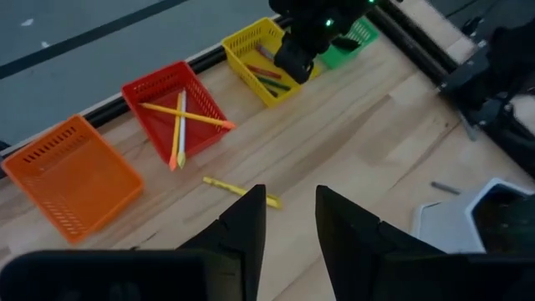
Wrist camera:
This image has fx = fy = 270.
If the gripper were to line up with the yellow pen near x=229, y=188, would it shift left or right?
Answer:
left
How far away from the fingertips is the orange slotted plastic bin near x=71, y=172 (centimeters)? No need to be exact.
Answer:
about 44cm
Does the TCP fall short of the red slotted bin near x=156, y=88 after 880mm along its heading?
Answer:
no
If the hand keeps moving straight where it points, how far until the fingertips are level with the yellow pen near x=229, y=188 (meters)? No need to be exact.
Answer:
about 0.30m
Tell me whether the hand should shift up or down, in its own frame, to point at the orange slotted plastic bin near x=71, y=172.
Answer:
down
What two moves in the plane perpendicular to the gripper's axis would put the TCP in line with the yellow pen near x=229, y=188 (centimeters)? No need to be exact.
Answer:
left by 8cm, down by 15cm
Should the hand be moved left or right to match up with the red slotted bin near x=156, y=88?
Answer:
left
